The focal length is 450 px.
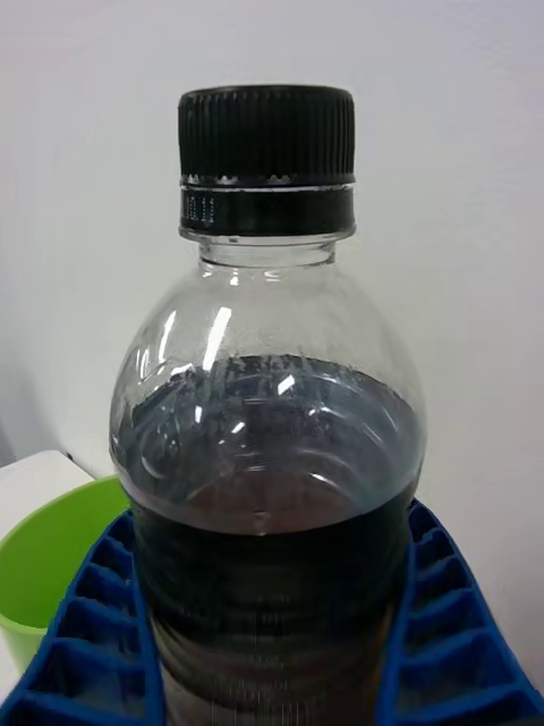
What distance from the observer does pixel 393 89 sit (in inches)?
9.06

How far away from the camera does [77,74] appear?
0.423 m

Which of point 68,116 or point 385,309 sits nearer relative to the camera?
point 385,309

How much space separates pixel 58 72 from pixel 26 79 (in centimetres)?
8.4

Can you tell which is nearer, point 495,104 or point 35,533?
point 495,104

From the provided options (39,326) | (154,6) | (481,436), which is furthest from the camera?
(39,326)

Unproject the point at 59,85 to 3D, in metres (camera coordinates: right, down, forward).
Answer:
(-0.214, -0.289, 0.453)

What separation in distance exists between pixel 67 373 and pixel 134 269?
30.5 cm

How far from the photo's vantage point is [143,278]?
45.8 cm

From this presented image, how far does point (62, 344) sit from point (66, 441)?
8.20 inches

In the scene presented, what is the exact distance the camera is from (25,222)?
0.629 m

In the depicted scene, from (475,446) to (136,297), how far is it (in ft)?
1.186

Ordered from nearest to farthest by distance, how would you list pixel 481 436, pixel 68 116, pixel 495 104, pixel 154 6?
pixel 495 104 < pixel 481 436 < pixel 154 6 < pixel 68 116

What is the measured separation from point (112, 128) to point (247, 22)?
0.189m

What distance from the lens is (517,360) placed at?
23.4cm

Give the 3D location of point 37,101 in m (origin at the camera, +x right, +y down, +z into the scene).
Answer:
(-0.258, -0.298, 0.494)

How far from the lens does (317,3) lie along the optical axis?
0.242m

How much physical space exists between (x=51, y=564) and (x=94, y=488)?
63 mm

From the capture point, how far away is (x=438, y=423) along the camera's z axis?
27.7cm

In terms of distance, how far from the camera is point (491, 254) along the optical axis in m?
0.225

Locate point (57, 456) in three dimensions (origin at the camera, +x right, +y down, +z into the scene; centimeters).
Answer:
(-43.4, 18.6, 91.5)

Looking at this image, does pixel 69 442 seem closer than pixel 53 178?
No

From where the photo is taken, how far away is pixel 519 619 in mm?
281
